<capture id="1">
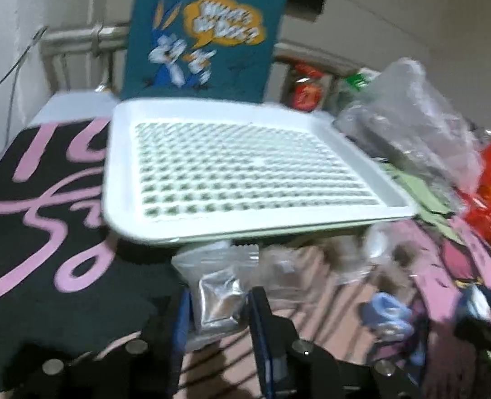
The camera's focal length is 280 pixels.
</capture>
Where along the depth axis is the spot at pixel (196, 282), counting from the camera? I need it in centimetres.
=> 11.3 cm.
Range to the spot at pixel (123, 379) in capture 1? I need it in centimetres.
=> 5.7 cm.
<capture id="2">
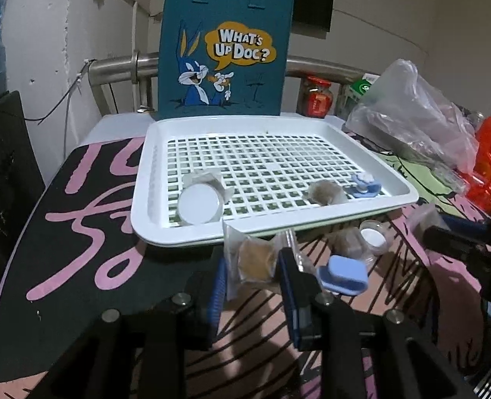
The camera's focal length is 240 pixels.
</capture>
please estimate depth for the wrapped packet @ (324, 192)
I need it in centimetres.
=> 23.4 cm.
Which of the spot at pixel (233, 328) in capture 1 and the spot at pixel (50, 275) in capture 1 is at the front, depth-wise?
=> The spot at pixel (233, 328) in capture 1.
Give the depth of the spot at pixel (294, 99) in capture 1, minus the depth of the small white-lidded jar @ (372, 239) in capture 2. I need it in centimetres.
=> 36.9 cm.
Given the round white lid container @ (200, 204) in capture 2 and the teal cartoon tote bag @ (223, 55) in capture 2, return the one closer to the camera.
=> The round white lid container.
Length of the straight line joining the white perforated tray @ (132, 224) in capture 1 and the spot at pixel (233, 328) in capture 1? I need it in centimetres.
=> 9.1 cm.
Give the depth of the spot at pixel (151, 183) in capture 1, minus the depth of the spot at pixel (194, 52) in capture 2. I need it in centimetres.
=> -14.4 cm.
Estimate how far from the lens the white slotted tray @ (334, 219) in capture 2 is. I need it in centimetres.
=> 19.3 cm.
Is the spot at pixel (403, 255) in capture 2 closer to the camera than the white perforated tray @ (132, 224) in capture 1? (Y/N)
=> N.
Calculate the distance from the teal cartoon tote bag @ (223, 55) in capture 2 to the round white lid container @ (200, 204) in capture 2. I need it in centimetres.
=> 35.0 cm.
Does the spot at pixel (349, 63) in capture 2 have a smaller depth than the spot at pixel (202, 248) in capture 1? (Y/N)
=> N.
